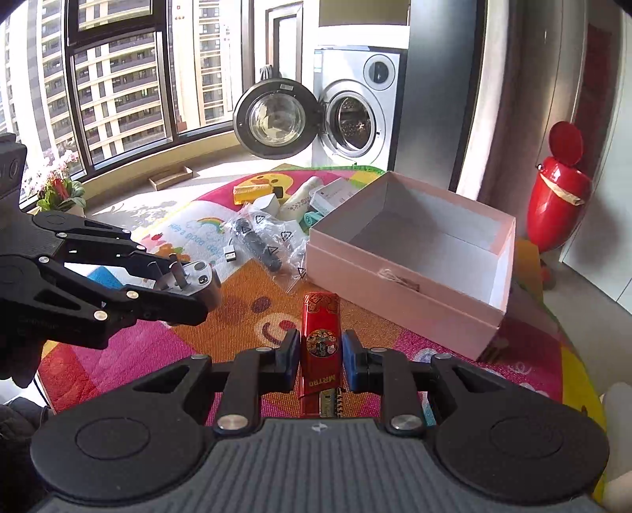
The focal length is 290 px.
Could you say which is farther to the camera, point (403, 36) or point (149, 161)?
point (149, 161)

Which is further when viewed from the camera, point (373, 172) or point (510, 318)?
point (373, 172)

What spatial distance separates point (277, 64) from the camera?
1.74 metres

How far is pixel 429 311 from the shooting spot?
0.26 metres

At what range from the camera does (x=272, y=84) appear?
4.547 ft

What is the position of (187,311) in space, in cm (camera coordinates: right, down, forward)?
(-7.6, 2.6, 15.5)

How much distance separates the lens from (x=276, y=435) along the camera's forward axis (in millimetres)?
52

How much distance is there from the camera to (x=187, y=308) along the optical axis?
0.509ft

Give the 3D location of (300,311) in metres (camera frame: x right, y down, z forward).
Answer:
(-0.020, 0.046, 0.295)

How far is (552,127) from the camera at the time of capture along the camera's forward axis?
841 millimetres

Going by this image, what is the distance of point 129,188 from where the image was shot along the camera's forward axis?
1735mm

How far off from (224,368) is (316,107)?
1722 mm

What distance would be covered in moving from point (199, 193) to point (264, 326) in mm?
1639

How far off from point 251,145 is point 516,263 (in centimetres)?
156.9

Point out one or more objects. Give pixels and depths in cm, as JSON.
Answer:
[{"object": "red lighter", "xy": [321, 315], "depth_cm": 13.1}, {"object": "washing machine", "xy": [355, 122], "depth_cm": 152.0}]

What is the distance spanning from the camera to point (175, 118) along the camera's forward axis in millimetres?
1803

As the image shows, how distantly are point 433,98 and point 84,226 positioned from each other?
1.29 metres

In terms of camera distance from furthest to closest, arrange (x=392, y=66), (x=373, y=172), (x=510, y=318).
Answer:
(x=392, y=66) > (x=373, y=172) > (x=510, y=318)
